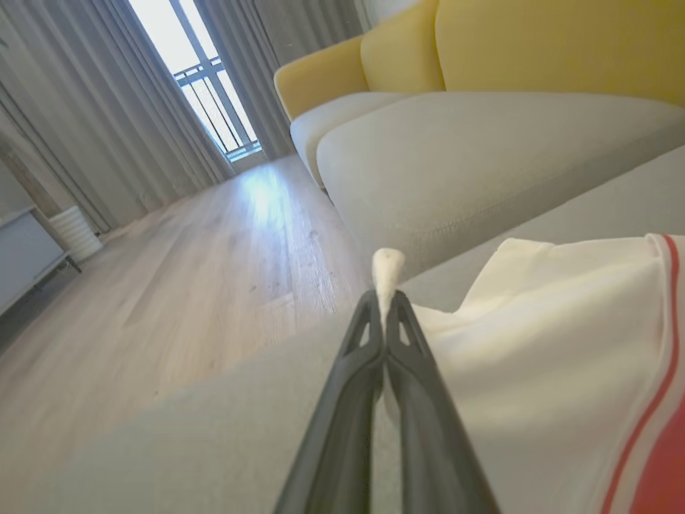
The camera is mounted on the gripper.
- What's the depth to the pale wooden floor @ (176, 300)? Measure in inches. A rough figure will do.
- That's 59 in.
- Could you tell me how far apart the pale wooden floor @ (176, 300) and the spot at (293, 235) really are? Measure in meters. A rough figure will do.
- approx 0.55 m
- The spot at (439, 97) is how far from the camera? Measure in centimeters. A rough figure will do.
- The spot at (439, 97) sits about 111 cm away.
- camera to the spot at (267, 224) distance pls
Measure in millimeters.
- Roughly 1915 mm from the viewpoint.
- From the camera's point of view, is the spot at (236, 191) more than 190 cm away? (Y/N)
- Y
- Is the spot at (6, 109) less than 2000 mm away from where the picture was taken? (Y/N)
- N
